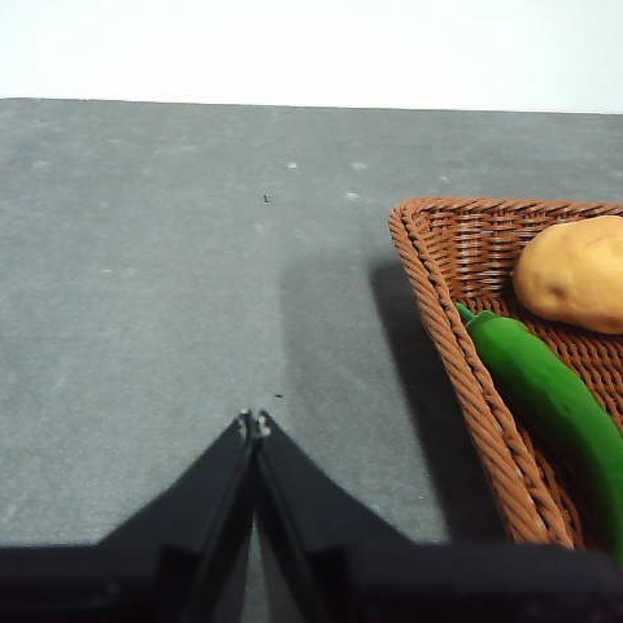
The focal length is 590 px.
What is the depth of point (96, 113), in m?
0.68
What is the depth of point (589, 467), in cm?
23.1
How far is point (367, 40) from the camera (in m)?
0.69
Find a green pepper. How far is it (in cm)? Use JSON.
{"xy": [567, 415], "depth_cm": 24.6}
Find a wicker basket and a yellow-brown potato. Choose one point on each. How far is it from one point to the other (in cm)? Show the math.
Wicker basket: pixel (452, 326), depth ≈ 25.8 cm
Yellow-brown potato: pixel (592, 273), depth ≈ 30.5 cm
Difference across the image ≈ 9.2 cm
Depth difference = 30.5 - 25.8 = 4.7 cm
Straight-line distance = sqrt(difference across the image^2 + depth difference^2) = sqrt(9.2^2 + 4.7^2) = 10.3 cm
